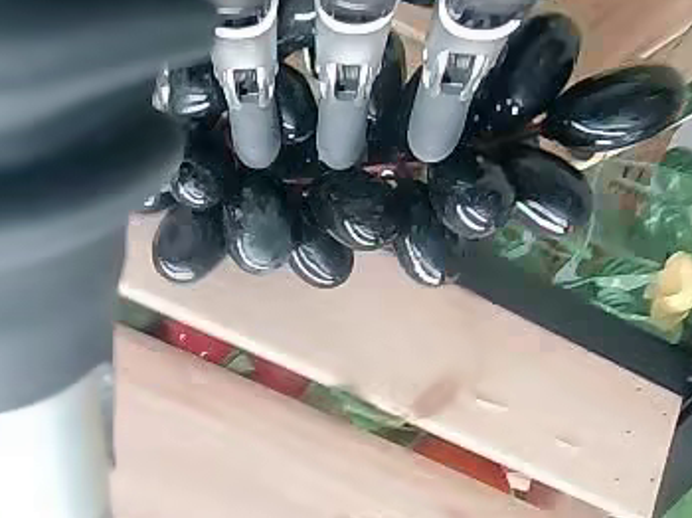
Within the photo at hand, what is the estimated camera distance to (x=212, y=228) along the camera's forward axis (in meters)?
0.186

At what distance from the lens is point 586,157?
0.182 metres

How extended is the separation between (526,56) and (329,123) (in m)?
0.051

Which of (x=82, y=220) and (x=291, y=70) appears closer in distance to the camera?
(x=82, y=220)

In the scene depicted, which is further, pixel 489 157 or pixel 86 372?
pixel 489 157

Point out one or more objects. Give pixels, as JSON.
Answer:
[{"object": "black grapes", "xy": [445, 178]}]

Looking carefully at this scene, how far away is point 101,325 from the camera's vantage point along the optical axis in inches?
2.89

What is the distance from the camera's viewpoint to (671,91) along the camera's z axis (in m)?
0.169

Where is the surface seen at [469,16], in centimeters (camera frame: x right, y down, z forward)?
(2.2, -4.4, 12.6)

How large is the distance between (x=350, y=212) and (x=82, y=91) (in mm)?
125

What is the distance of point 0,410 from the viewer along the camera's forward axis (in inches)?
2.80

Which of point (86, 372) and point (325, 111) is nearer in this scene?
point (86, 372)

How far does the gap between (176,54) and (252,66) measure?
3.55 inches

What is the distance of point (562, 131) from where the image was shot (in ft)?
0.578

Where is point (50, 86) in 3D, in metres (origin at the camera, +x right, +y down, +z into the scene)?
(-0.024, -0.014, 0.050)

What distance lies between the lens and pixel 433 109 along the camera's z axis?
156mm

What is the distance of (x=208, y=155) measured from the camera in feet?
0.590

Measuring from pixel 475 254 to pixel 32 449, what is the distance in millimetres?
280
